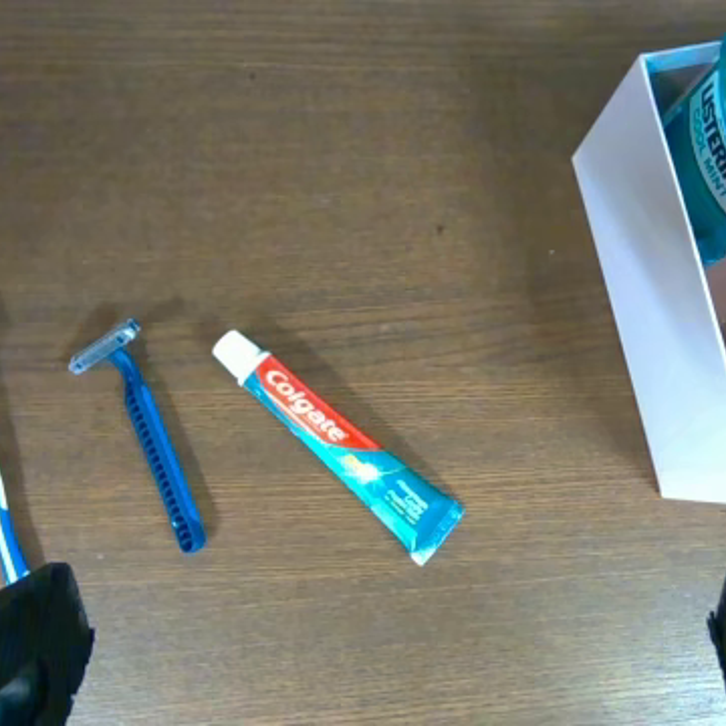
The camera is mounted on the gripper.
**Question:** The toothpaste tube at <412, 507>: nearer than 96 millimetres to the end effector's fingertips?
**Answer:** No.

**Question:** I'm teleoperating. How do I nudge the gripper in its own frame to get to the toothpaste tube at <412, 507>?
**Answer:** Right 3 millimetres, down 128 millimetres, forward 182 millimetres.

